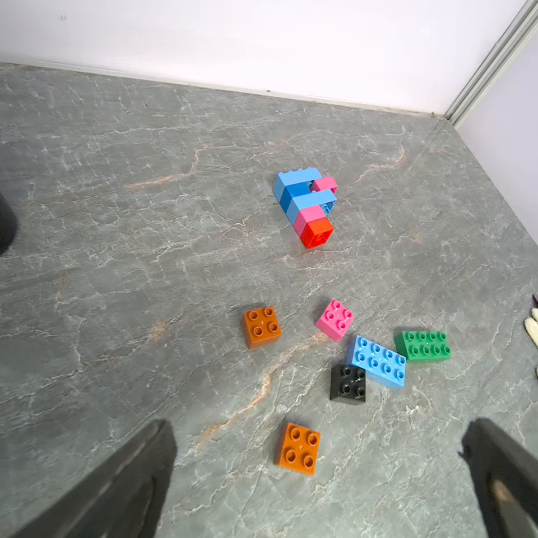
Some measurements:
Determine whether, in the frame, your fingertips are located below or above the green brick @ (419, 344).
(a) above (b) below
b
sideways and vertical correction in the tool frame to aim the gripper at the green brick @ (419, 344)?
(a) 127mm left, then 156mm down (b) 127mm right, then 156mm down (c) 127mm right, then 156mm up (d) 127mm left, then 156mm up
b
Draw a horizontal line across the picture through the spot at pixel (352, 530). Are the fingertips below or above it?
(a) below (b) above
b
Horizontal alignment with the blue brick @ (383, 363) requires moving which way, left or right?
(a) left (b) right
b
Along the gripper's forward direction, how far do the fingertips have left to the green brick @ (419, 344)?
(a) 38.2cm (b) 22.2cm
b
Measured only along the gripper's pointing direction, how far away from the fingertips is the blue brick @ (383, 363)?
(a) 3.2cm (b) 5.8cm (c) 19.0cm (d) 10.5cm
c
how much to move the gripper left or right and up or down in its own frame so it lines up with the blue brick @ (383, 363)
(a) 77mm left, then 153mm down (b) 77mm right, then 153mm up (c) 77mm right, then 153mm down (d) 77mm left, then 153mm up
c
